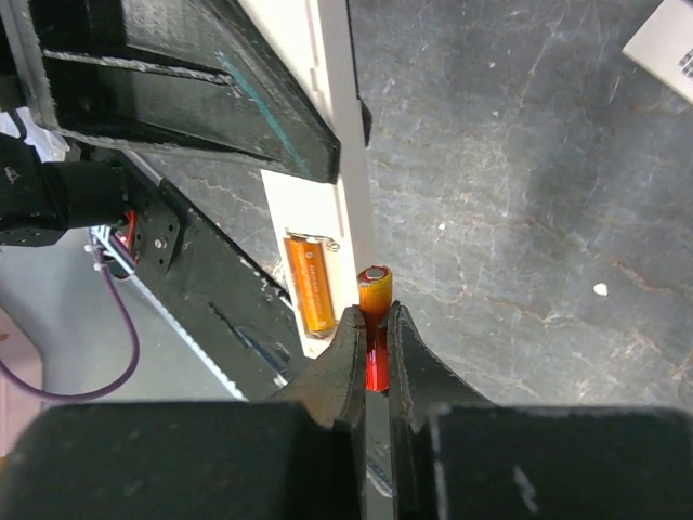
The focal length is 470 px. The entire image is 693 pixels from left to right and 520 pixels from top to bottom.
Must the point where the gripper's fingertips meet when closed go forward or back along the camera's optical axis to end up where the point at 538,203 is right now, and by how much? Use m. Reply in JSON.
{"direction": "forward", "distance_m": 0.103}

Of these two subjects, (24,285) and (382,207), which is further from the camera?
(24,285)

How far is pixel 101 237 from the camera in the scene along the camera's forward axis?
1.764 ft

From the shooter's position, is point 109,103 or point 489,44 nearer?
point 109,103

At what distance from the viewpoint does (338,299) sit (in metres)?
0.170

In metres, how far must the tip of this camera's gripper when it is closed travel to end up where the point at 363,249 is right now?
0.025

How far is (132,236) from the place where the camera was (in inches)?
18.88

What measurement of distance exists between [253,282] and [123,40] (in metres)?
0.281

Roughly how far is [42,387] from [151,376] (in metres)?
0.305

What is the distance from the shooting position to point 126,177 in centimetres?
46.9

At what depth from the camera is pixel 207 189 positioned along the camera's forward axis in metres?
0.419

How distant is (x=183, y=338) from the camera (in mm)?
482

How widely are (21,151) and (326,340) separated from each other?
13.97 inches

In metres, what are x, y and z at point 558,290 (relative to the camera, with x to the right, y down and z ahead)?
(0.119, 0.017, 0.254)

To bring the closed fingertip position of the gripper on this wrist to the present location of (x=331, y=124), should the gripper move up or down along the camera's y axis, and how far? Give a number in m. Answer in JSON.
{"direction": "up", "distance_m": 0.056}

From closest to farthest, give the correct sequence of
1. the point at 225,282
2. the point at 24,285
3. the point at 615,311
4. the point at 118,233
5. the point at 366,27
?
the point at 615,311, the point at 366,27, the point at 225,282, the point at 118,233, the point at 24,285

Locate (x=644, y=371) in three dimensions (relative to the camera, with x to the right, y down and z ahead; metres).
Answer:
(0.158, 0.059, 0.234)

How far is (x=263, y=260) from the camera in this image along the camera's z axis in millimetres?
393

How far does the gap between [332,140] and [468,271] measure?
0.177m

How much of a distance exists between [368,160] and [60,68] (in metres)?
0.204

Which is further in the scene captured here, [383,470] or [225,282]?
[225,282]

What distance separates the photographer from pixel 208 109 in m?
0.137

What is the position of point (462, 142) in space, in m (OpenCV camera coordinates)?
(0.069, -0.069, 0.272)

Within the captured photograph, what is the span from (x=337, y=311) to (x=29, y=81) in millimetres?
114

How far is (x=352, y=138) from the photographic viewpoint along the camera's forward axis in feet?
0.468

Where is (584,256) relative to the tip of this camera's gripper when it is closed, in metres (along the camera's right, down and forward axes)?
(0.118, -0.020, 0.094)

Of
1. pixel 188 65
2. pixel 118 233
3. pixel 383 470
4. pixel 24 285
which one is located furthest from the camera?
pixel 24 285
